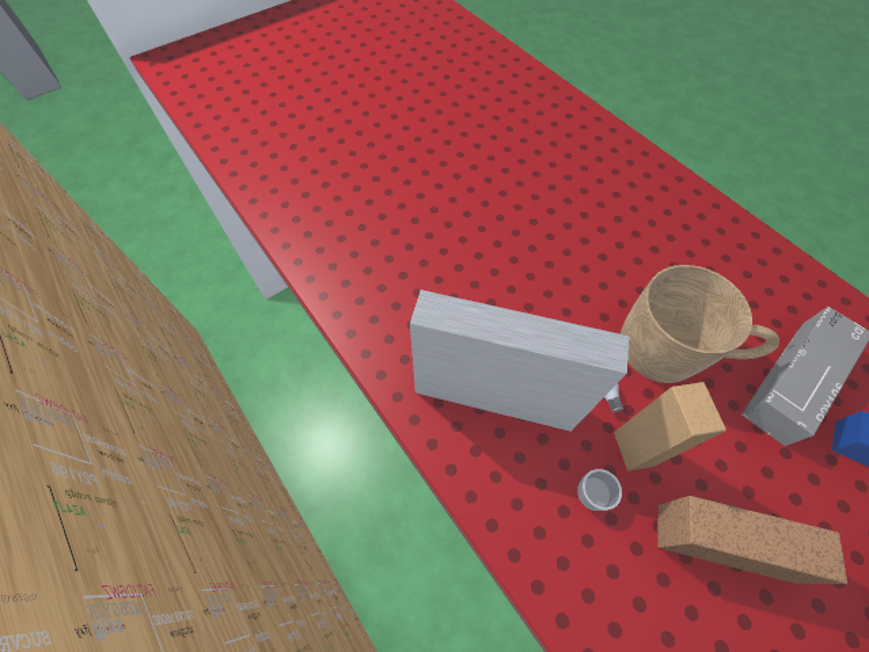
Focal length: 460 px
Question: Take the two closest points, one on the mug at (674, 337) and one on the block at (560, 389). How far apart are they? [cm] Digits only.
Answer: 7.2

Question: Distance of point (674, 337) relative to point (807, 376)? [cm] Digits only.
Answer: 11.9

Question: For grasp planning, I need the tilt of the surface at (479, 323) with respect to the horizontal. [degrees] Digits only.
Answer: 0

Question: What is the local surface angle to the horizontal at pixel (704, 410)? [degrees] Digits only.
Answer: 0

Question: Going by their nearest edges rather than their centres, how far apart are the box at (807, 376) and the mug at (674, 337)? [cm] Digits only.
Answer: 2.1

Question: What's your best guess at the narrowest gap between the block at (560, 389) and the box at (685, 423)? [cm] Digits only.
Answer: 4.1

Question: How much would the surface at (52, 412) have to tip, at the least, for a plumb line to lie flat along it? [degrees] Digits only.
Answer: 0

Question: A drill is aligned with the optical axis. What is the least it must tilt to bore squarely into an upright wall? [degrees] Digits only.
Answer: 61

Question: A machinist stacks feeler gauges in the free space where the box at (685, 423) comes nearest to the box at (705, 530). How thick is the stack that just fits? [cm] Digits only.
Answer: 3.3

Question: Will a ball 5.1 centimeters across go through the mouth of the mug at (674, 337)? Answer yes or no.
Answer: Yes.

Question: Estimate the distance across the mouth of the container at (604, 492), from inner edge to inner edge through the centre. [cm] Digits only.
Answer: 3.0

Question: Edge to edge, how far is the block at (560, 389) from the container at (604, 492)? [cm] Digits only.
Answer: 4.2

